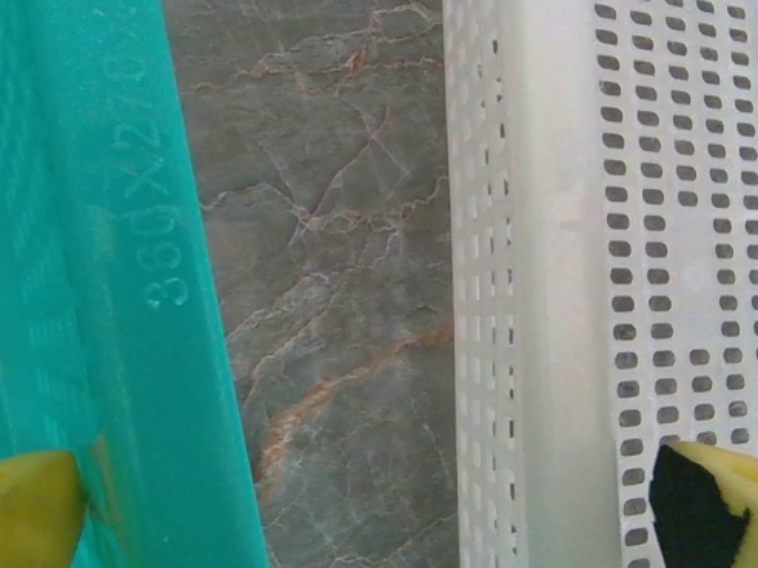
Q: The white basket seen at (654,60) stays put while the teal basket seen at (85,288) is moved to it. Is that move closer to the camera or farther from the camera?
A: Farther
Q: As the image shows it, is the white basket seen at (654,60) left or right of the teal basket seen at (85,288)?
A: Right
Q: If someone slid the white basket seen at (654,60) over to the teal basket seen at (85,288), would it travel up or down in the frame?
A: Down
